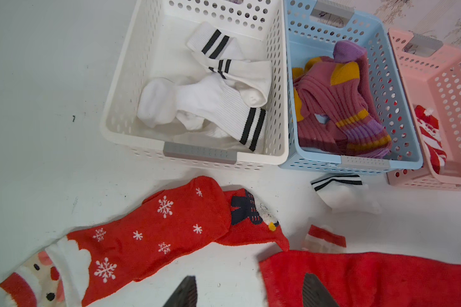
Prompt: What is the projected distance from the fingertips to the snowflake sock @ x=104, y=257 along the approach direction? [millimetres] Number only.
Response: 108

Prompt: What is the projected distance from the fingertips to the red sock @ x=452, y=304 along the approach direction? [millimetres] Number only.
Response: 57

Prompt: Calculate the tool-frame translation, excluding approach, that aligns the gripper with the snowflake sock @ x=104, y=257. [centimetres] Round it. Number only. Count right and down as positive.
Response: -17, 11

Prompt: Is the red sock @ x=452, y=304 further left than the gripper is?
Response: No

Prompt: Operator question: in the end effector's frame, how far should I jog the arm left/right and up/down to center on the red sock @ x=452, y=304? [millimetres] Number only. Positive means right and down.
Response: 183, 106

